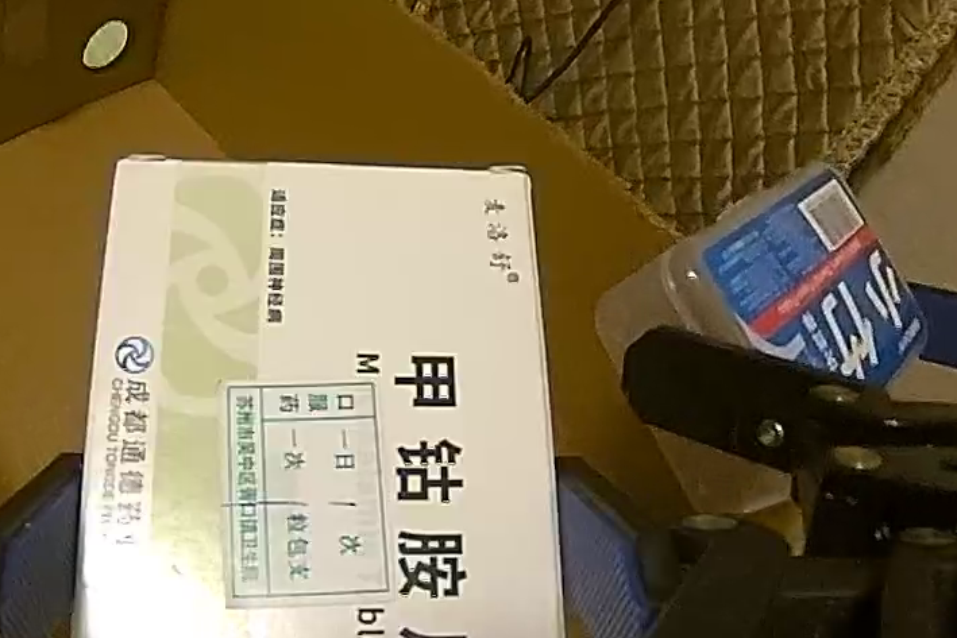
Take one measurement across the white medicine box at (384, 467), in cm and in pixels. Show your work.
Real span ~ 5.9 cm
Opposite edges: (85, 464), (552, 469)
Span in pixels = sqrt((552 - 85)**2 + (469 - 464)**2) = 467 px
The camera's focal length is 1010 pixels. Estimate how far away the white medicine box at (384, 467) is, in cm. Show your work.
Depth = focal length * real span / span in pixels = 1010 * 5.9 / 467 = 12.8 cm
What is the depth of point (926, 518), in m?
0.107
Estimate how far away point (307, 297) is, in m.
0.132
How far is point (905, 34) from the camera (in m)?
0.539
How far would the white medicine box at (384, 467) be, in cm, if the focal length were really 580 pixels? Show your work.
Depth = focal length * real span / span in pixels = 580 * 5.9 / 467 = 7.3 cm
